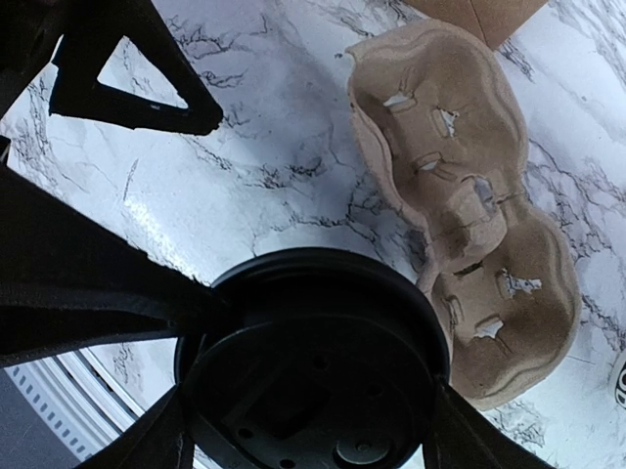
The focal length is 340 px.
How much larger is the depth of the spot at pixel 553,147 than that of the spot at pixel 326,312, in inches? Compared with the spot at pixel 326,312, the spot at pixel 553,147 is farther from the lens by 4.5 inches.
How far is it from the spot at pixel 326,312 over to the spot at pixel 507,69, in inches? Straight-line distance, the spot at pixel 326,312 to the spot at pixel 507,69: 8.8 inches.
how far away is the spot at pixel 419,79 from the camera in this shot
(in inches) The spot at pixel 419,79 appears at a camera distance of 7.1 inches.
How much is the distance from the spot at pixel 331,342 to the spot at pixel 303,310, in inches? The estimated distance from the spot at pixel 303,310 to the spot at pixel 331,342 is 0.4 inches.
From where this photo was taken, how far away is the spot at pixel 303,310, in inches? The distance between the camera and the spot at pixel 303,310 comes out to 3.1 inches.
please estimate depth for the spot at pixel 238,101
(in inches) The spot at pixel 238,101 is at a depth of 7.9 inches.
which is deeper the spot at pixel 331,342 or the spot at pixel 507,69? Ranking the spot at pixel 331,342 and the spot at pixel 507,69 by depth, the farther comes out as the spot at pixel 507,69.
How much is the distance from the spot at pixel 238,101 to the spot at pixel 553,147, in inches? distance from the spot at pixel 238,101 to the spot at pixel 553,147 is roughly 8.8 inches
